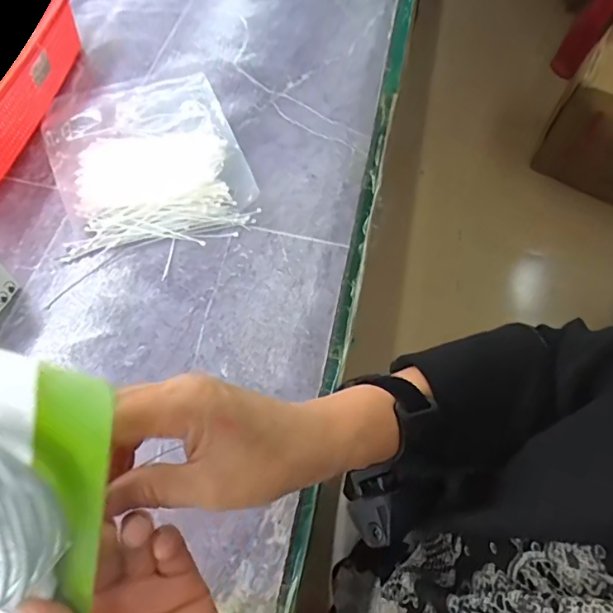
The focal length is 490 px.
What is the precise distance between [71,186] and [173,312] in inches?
6.95

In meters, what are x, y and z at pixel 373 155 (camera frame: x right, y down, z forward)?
(0.078, -0.178, 0.582)

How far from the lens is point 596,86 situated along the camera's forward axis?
1.415m

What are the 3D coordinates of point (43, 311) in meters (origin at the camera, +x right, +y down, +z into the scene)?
(-0.243, 0.005, 0.456)

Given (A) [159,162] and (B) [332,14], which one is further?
(B) [332,14]

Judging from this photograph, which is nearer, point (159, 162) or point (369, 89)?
point (159, 162)

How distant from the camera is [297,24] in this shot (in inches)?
27.97

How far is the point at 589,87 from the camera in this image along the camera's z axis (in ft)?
4.597

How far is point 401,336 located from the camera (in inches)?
86.53

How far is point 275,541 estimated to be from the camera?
1.226 feet

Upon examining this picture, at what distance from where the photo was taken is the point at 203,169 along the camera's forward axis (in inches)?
20.54

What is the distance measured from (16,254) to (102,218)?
0.287 ft

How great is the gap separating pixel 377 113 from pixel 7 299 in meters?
0.458

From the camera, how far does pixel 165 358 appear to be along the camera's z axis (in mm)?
437

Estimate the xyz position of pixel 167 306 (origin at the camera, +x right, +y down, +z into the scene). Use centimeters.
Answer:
(-13.1, 0.0, 46.4)

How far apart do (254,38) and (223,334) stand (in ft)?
1.499

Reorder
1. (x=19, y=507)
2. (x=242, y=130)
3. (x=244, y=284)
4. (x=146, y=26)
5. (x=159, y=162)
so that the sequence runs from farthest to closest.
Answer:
1. (x=146, y=26)
2. (x=242, y=130)
3. (x=159, y=162)
4. (x=244, y=284)
5. (x=19, y=507)

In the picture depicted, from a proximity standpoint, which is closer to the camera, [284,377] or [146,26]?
[284,377]

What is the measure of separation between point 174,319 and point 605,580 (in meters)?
0.367

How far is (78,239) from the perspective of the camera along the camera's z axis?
48.9 cm

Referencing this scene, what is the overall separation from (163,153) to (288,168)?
137 mm

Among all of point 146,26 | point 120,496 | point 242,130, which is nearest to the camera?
point 120,496

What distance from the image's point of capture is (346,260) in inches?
19.71
